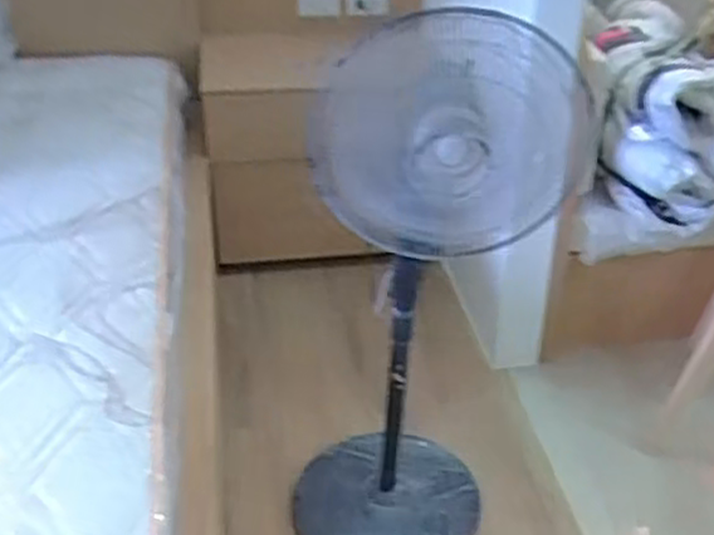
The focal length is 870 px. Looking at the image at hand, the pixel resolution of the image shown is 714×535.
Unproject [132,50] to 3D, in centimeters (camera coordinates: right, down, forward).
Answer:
(-53.2, -51.7, 213.2)

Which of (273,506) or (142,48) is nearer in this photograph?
(273,506)

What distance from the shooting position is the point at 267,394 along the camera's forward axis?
191.1 cm

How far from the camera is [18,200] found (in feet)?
5.376

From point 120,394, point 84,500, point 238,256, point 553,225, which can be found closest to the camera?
point 84,500

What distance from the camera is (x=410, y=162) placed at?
1.274m

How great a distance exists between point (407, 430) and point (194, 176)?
0.797 metres

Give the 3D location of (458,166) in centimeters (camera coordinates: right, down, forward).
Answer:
(14.7, -14.6, 125.5)

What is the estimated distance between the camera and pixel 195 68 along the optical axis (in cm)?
211.3

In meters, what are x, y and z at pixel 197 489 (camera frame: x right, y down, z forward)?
(-0.259, 0.364, 1.440)

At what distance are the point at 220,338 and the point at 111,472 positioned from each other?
0.751 metres

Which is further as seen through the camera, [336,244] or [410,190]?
[336,244]

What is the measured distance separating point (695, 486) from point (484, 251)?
901mm

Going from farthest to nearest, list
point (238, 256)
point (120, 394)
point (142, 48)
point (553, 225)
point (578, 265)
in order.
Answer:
point (238, 256) > point (142, 48) > point (578, 265) > point (553, 225) > point (120, 394)

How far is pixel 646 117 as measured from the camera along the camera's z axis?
5.656 ft

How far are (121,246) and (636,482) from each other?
118.7 cm

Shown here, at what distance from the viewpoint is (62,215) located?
63.65 inches

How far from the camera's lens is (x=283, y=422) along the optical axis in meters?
1.893

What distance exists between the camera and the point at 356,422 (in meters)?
1.973

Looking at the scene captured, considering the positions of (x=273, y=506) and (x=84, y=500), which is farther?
(x=273, y=506)

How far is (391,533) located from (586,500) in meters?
0.445

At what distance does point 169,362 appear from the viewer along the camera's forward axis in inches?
54.42

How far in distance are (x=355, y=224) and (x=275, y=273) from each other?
0.990 meters
